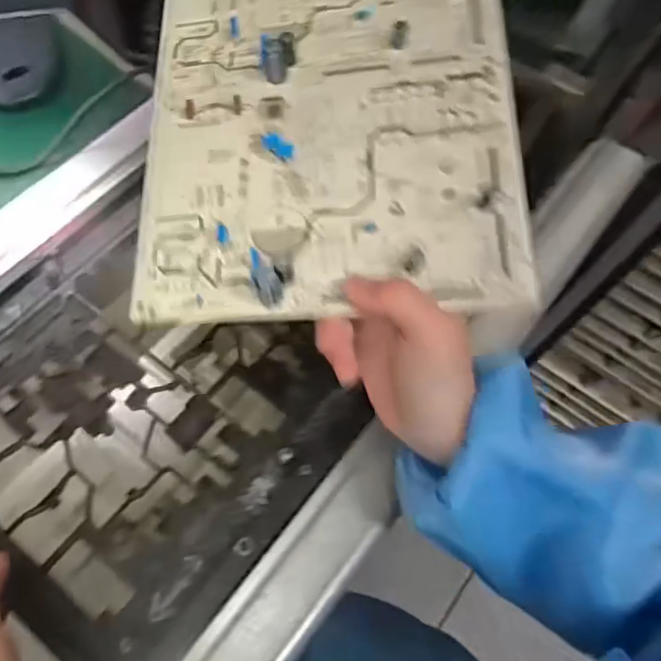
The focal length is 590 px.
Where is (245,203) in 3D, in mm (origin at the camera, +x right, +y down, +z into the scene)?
(-48, -69, 326)

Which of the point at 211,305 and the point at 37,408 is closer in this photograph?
the point at 211,305

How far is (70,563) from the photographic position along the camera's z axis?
40.7 centimetres

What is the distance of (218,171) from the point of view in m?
0.33

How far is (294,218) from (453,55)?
131mm

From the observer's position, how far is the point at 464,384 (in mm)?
302

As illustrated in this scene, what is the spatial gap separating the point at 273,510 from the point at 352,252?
0.538 feet

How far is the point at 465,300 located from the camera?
0.984 ft

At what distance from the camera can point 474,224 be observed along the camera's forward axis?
0.31 m

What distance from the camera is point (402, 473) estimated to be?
1.132ft

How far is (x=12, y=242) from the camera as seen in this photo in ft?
1.35

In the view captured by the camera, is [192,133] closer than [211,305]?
No

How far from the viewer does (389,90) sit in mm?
350

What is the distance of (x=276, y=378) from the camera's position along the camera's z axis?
40.3cm

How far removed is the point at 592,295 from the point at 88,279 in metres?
0.64

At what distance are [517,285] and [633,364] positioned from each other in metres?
0.68

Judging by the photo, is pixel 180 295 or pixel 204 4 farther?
pixel 204 4

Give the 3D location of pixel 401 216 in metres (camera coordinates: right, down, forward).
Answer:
(0.034, -0.057, 0.319)

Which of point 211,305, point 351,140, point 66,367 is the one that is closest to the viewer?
point 211,305

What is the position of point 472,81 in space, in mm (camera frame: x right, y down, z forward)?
(73, -134, 347)

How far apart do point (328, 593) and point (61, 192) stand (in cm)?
35.3

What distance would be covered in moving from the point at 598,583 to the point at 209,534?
8.19 inches

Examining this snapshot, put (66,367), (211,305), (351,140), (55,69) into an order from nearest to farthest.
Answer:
(211,305)
(351,140)
(66,367)
(55,69)
